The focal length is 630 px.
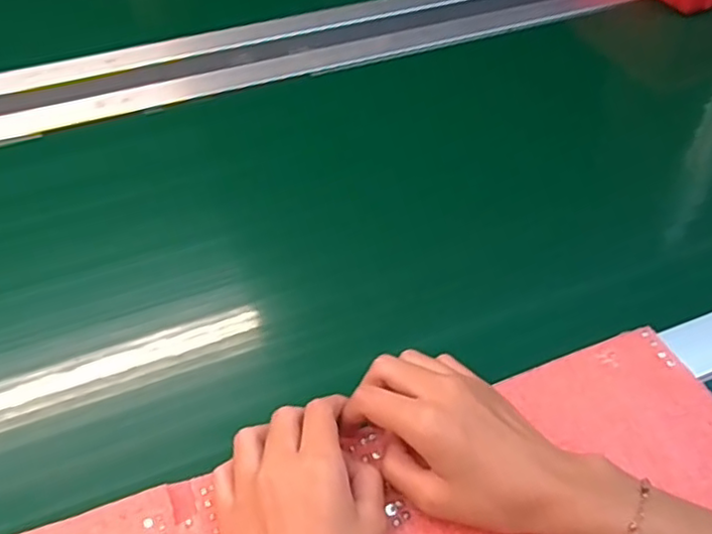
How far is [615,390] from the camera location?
372mm

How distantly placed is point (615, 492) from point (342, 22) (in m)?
0.600

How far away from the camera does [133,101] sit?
0.629 metres

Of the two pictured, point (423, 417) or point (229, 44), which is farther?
point (229, 44)

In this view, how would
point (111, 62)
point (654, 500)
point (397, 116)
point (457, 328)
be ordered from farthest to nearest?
point (457, 328), point (397, 116), point (111, 62), point (654, 500)

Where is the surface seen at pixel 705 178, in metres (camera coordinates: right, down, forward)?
(0.653, -0.164, 1.150)

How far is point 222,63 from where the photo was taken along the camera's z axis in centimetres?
70.2

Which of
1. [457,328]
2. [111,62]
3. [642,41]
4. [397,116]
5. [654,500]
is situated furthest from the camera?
[457,328]

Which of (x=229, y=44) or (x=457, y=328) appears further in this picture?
(x=457, y=328)

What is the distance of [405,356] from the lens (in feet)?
1.196

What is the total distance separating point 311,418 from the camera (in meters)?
0.333

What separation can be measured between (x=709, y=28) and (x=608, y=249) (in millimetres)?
494

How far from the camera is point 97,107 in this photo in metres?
0.625

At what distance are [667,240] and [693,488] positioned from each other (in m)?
0.945

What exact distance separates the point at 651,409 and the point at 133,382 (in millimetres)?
320

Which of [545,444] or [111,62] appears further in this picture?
[111,62]

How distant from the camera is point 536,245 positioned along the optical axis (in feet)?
4.016

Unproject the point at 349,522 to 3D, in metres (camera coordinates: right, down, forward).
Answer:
(-0.002, 0.120, 0.296)

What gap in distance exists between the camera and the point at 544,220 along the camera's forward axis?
3.903 ft

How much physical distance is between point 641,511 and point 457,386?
10.3 centimetres

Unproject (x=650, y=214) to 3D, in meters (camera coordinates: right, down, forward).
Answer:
(0.552, -0.098, 1.158)

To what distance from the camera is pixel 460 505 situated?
307mm

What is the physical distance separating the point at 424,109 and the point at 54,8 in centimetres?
73.6
